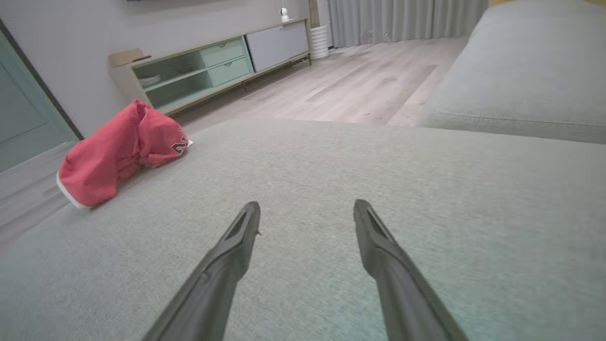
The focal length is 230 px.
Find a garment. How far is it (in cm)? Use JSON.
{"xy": [139, 140], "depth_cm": 34.9}
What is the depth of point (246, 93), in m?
2.284
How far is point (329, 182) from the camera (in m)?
0.238
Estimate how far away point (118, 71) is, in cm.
154.5
